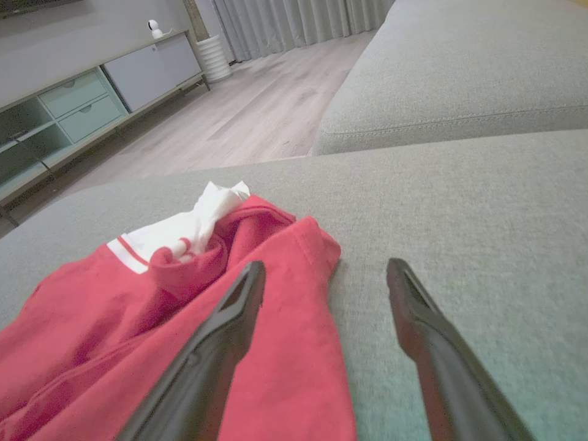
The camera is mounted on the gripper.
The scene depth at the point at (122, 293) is 19 cm.
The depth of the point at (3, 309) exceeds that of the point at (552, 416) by 18 cm.
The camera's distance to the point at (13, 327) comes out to 20 cm.
